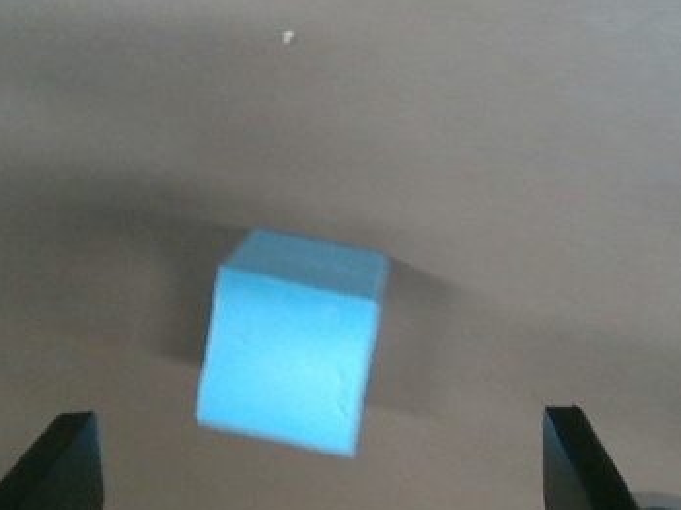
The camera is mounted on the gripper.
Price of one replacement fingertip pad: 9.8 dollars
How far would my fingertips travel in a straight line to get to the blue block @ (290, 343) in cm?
Something like 10.9 centimeters.

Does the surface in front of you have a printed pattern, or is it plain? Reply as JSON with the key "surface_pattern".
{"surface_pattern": "plain"}

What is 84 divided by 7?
12

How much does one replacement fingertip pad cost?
9.8 dollars

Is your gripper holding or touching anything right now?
No, my gripper is open and isn't holding or touching anything.

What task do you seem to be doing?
Probably picking up a block

